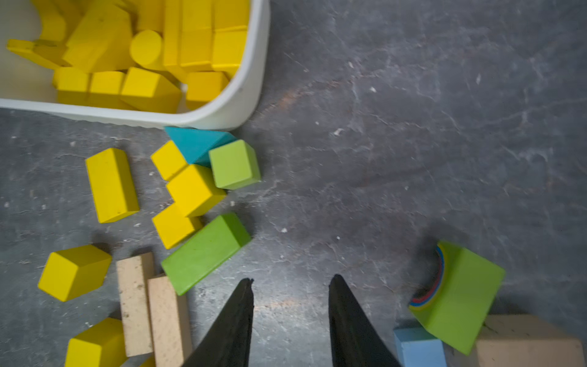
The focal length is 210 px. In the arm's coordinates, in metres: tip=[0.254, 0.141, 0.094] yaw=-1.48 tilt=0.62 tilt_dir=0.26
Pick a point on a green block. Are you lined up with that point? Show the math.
Green block: pixel (221, 239)
Spot straight below the gripper: (301, 255)
Error right in the picture ~ -0.060 m
Error up in the picture ~ 0.015 m
Picture right, in the arm's axes = (cos(yaw), sin(yaw)) = (cos(-1.48), sin(-1.48)) = (0.091, -0.996)
Picture up, in the arm's axes = (-sin(yaw), cos(yaw)) = (0.996, 0.091)
Move = error right * picture right + error up * picture up = -0.060 * (0.091, -0.996) + 0.015 * (0.996, 0.091) = (0.009, 0.061) m
New position = tip + move = (0.254, 0.141) + (0.009, 0.061) = (0.263, 0.202) m
Length of the move = sqrt(0.009**2 + 0.061**2) = 0.062 m
Lined up (within 0.02 m)? 0.062 >= 0.02, so no
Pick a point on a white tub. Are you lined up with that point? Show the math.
White tub: pixel (219, 113)
Spot straight below the gripper: (301, 255)
Error right in the picture ~ -0.053 m
Error up in the picture ~ 0.097 m
Picture right, in the arm's axes = (cos(yaw), sin(yaw)) = (cos(-1.48), sin(-1.48)) = (0.091, -0.996)
Picture up, in the arm's axes = (-sin(yaw), cos(yaw)) = (0.996, 0.091)
Move = error right * picture right + error up * picture up = -0.053 * (0.091, -0.996) + 0.097 * (0.996, 0.091) = (0.092, 0.062) m
New position = tip + move = (0.254, 0.141) + (0.092, 0.062) = (0.346, 0.203) m
Length of the move = sqrt(0.092**2 + 0.062**2) = 0.111 m
Lined up (within 0.02 m)? 0.111 >= 0.02, so no
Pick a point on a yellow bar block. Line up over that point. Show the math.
Yellow bar block: pixel (108, 170)
Spot straight below the gripper: (301, 255)
Error right in the picture ~ -0.179 m
Error up in the picture ~ 0.068 m
Picture right, in the arm's axes = (cos(yaw), sin(yaw)) = (cos(-1.48), sin(-1.48)) = (0.091, -0.996)
Picture up, in the arm's axes = (-sin(yaw), cos(yaw)) = (0.996, 0.091)
Move = error right * picture right + error up * picture up = -0.179 * (0.091, -0.996) + 0.068 * (0.996, 0.091) = (0.051, 0.184) m
New position = tip + move = (0.254, 0.141) + (0.051, 0.184) = (0.305, 0.325) m
Length of the move = sqrt(0.051**2 + 0.184**2) = 0.191 m
Lined up already (within 0.02 m)? 0.191 >= 0.02, so no
